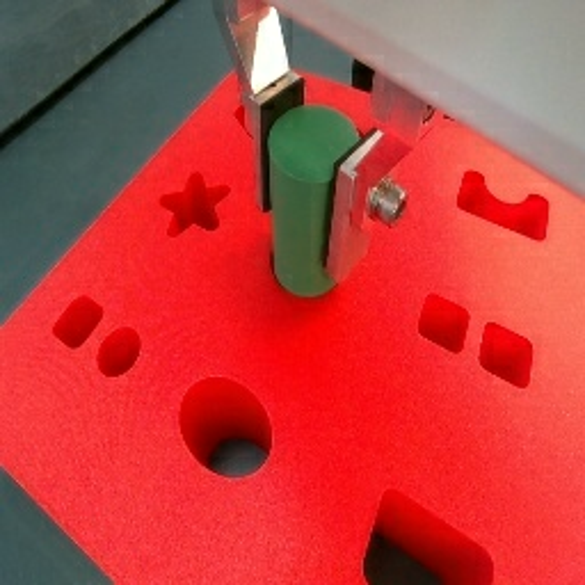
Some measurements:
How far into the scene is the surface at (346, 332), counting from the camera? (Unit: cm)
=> 14.6
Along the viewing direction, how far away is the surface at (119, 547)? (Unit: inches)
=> 4.5
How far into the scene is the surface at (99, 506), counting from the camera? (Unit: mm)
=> 120
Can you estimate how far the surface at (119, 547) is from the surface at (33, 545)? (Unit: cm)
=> 8.1
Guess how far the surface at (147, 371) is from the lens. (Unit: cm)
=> 14.2
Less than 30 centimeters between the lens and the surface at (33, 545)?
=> Yes.
